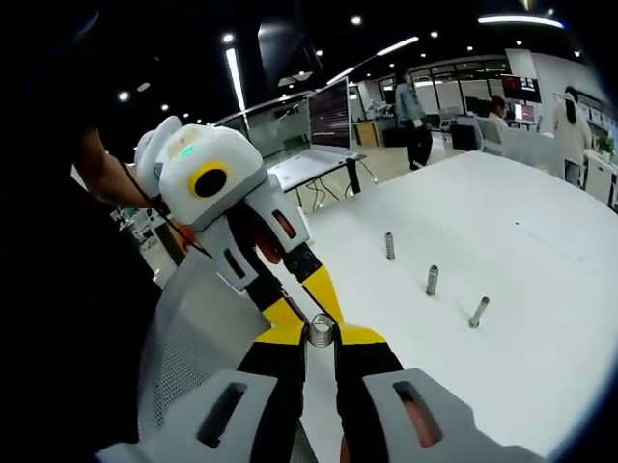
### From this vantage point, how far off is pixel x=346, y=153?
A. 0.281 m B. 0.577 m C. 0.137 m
B

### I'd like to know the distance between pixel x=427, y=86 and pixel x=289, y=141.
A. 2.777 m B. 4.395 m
B

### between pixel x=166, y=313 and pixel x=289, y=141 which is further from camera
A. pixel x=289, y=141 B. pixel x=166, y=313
A

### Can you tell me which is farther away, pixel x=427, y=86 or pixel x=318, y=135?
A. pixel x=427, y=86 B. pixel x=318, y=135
A

